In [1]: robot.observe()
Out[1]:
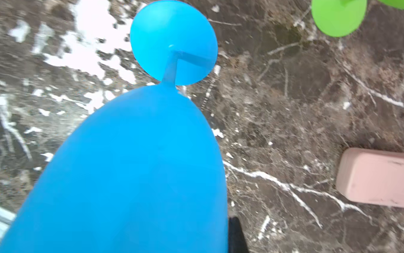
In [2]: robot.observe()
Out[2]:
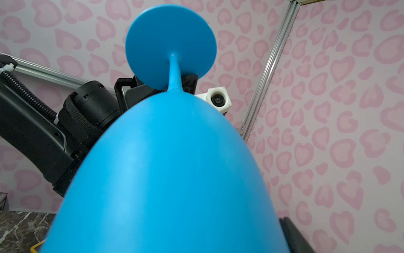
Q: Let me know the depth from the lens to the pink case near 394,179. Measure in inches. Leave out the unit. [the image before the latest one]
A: 10.0
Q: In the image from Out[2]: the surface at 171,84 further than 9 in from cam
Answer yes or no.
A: No.
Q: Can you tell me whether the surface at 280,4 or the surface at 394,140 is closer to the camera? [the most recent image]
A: surface at 394,140
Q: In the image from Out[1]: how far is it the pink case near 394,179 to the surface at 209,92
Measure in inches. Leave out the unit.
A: 11.0
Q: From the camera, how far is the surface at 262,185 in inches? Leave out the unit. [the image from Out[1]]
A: 11.5
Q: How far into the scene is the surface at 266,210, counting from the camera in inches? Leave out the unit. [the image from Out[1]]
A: 11.8
